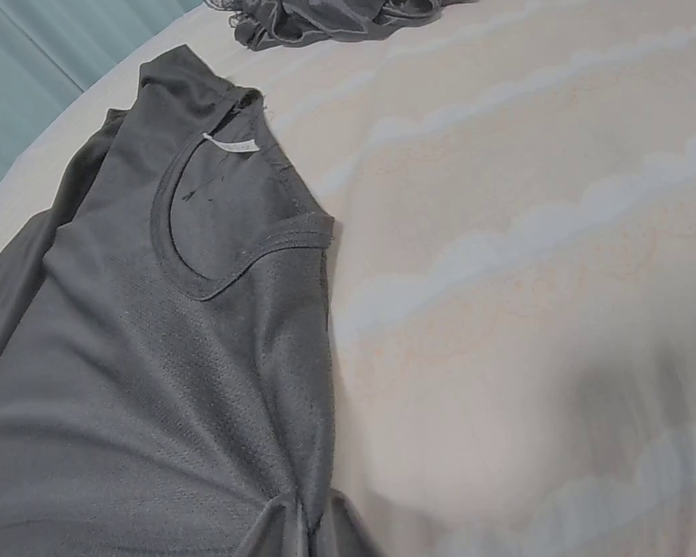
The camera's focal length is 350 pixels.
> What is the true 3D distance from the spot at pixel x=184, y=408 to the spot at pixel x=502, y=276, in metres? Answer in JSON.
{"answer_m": 0.112}
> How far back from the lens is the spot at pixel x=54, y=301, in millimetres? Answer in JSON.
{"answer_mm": 191}
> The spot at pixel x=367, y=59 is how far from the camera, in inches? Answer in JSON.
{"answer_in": 8.4}
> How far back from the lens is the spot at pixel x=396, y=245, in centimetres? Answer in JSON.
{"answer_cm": 12.2}
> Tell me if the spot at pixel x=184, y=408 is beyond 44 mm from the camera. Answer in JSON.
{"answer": true}
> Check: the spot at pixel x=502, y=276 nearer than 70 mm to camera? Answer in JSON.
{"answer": false}
